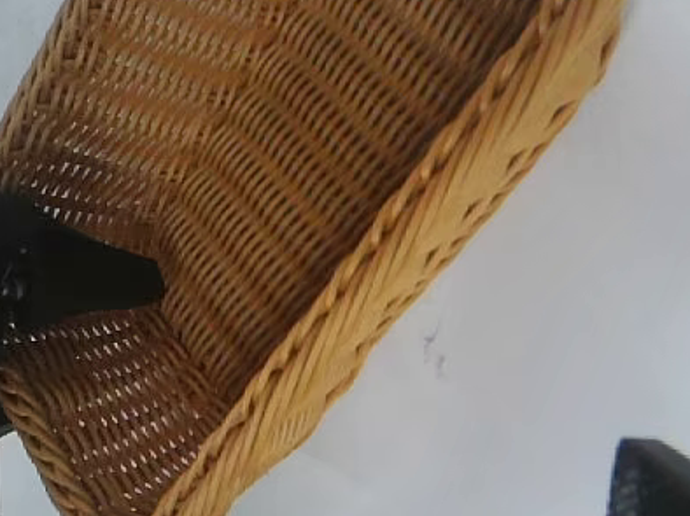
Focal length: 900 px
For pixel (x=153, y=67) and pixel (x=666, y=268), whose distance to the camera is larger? Pixel (x=153, y=67).
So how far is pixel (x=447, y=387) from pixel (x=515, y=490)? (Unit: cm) 4.4 cm.
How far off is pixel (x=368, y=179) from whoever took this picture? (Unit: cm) 36.0 cm.
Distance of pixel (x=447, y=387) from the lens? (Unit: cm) 33.7 cm.
